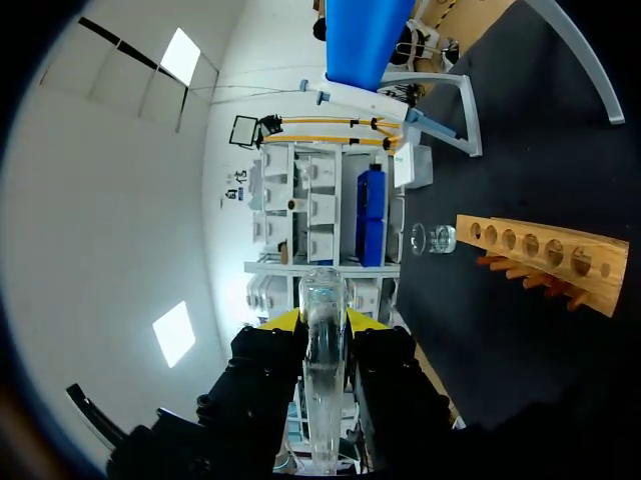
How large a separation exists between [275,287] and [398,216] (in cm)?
141.6

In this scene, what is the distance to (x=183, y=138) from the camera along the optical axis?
71.37 inches

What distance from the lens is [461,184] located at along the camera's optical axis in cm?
34.8

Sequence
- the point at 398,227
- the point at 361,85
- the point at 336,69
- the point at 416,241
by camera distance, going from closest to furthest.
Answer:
the point at 336,69 < the point at 361,85 < the point at 416,241 < the point at 398,227

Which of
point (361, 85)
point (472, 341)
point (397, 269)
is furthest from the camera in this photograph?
point (397, 269)

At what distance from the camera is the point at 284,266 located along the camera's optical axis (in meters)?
1.90

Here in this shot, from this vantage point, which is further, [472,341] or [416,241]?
[416,241]

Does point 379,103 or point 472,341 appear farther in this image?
point 472,341

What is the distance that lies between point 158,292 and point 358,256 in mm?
2145

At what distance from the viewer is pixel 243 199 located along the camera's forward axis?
236.2 centimetres

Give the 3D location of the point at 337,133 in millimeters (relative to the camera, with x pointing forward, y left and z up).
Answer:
(2165, -137, 1113)

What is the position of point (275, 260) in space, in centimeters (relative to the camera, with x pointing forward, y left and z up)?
(225.1, 53.1, -29.4)

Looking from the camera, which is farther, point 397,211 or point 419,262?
point 397,211

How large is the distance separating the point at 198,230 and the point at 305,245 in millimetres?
1408

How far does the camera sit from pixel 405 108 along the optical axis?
224 mm

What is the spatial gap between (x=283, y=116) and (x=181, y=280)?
2.25 meters

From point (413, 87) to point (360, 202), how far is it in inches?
62.04

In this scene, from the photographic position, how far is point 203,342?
89.52 inches

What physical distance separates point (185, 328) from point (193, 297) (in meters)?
0.43

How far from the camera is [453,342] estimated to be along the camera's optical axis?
33.3 cm

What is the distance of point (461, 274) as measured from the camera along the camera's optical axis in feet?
1.14

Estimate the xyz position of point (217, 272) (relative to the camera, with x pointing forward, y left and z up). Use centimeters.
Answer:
(251.4, 141.4, -51.6)

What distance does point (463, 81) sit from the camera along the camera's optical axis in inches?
9.88
